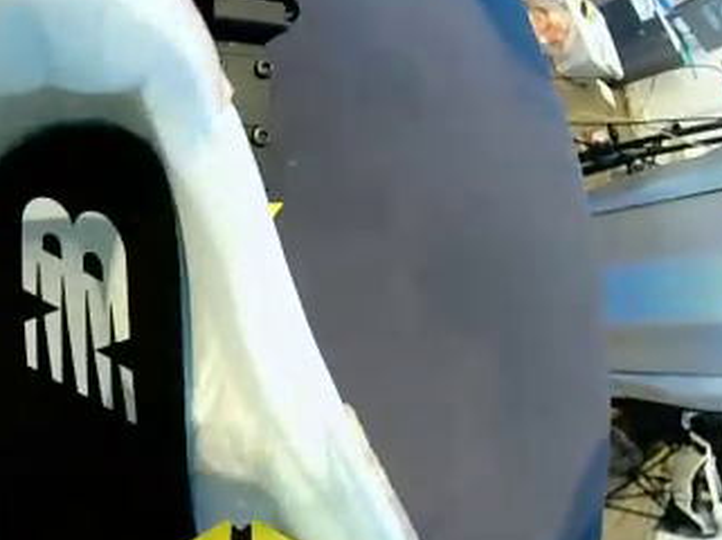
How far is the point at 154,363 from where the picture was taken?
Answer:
11.1 centimeters.
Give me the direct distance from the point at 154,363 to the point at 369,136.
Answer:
14.7 centimeters.
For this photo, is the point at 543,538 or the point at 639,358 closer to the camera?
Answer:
The point at 543,538.
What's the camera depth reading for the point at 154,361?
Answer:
11.1 centimeters.
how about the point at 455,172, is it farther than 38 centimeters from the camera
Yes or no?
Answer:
No.
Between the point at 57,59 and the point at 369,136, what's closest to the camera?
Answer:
The point at 57,59.
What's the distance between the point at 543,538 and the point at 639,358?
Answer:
43.7 centimeters.
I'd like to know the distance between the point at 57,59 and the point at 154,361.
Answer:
7.9 centimeters.
